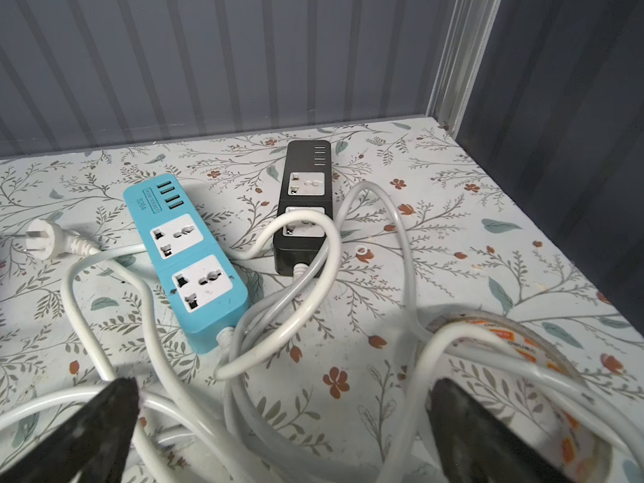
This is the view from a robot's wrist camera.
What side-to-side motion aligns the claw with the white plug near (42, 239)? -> Probably 0.210 m left.
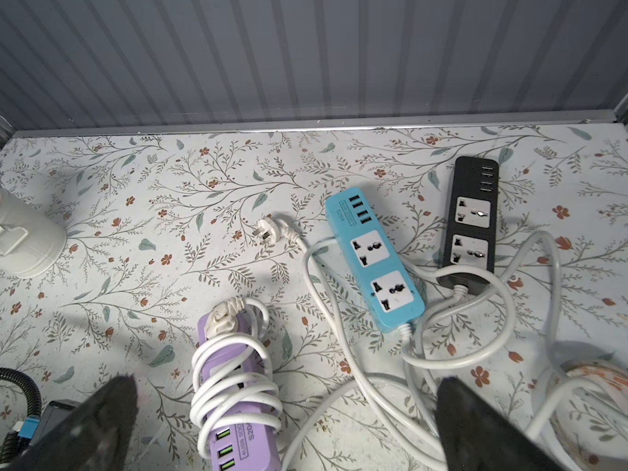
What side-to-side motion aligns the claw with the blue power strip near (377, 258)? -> Probably 0.096 m right.
